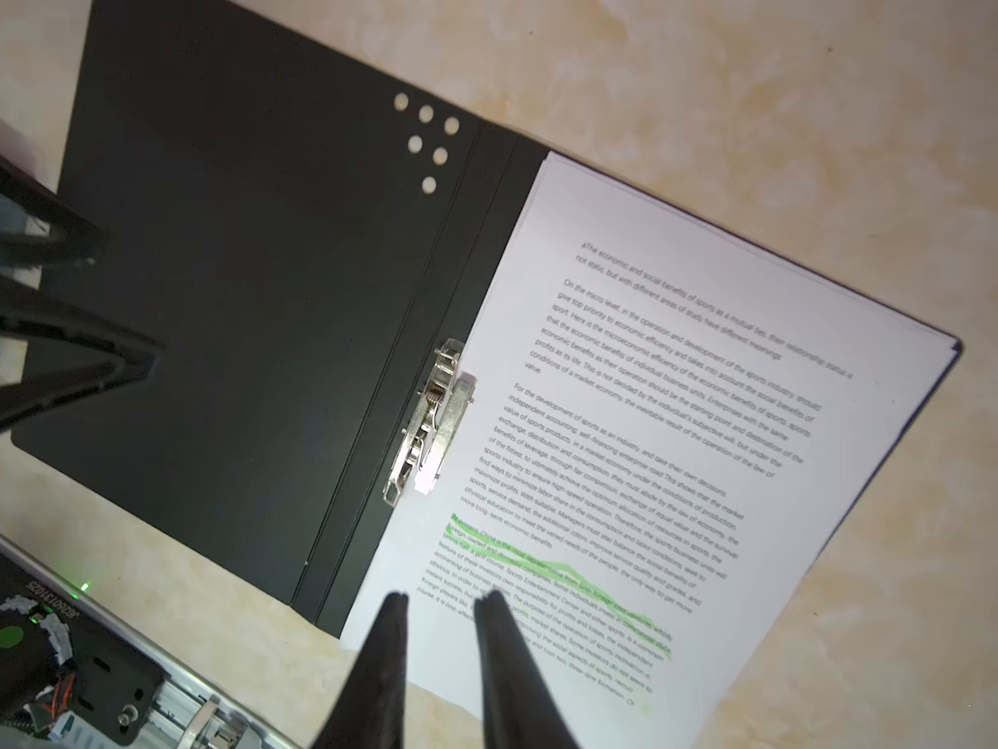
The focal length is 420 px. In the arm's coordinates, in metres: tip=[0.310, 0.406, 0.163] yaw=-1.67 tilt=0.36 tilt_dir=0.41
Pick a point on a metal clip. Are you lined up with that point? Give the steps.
Metal clip: pixel (446, 396)
Where the gripper would land: (482, 425)
Offset right in the image ~ -0.021 m
Offset up in the image ~ 0.015 m
Image right, in the arm's axes = (cos(yaw), sin(yaw)) = (cos(-1.67), sin(-1.67)) = (-0.099, -0.995)
Image up, in the arm's axes = (-sin(yaw), cos(yaw)) = (0.995, -0.099)
Move = offset right * image right + offset up * image up = -0.021 * (-0.099, -0.995) + 0.015 * (0.995, -0.099) = (0.017, 0.019) m
Target = tip + move = (0.310, 0.406) + (0.017, 0.019) = (0.327, 0.425) m
Distance to move = sqrt(0.017**2 + 0.019**2) = 0.025 m
Lined up (within 0.02 m)? 0.025 >= 0.02, so no
